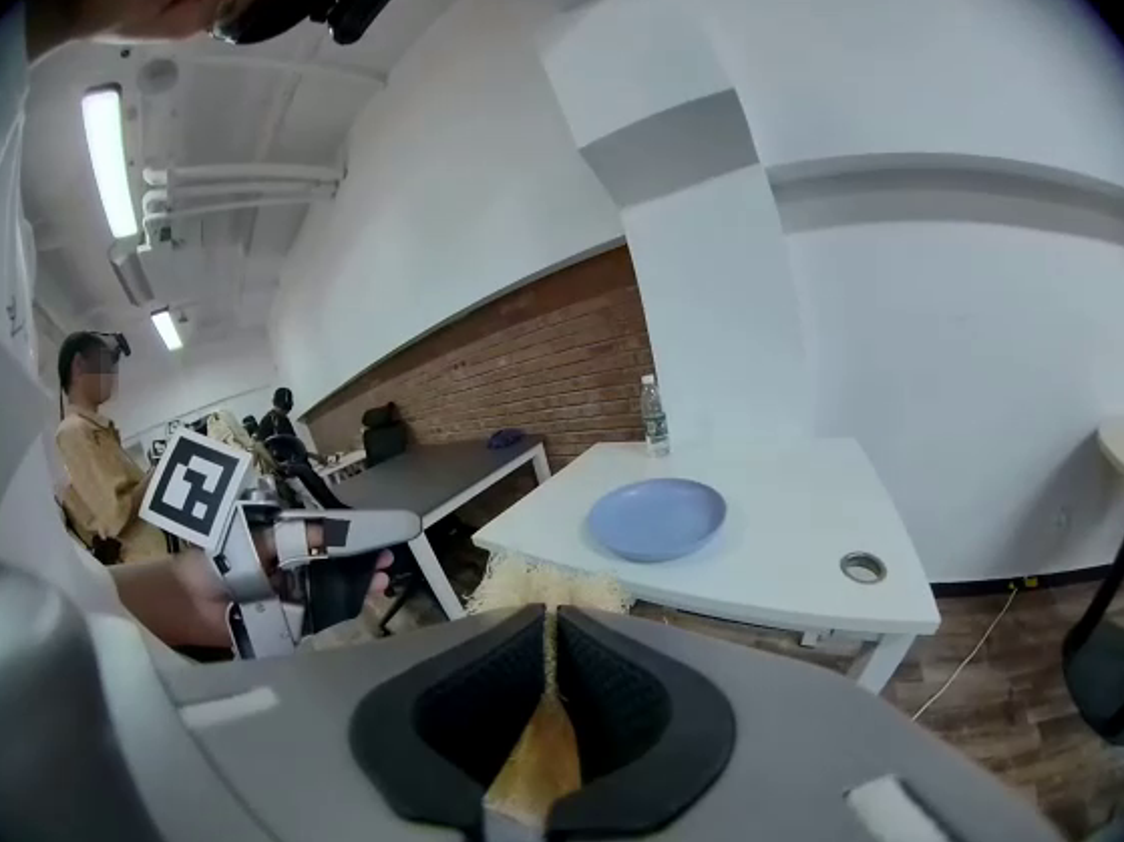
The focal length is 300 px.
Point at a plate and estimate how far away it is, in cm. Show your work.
Location: (658, 519)
Endpoints: (588, 521), (722, 521)
Size in the image = 722 - 588 = 134 px
Actual size ≈ 23.5 cm
Depth = focal length * actual size / size in the image = 300 * 23.5 / 134 = 52.6 cm
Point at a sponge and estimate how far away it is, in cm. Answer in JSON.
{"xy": [543, 593], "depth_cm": 11.6}
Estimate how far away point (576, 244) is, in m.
0.880
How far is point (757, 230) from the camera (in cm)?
55.6
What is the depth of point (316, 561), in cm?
17.6
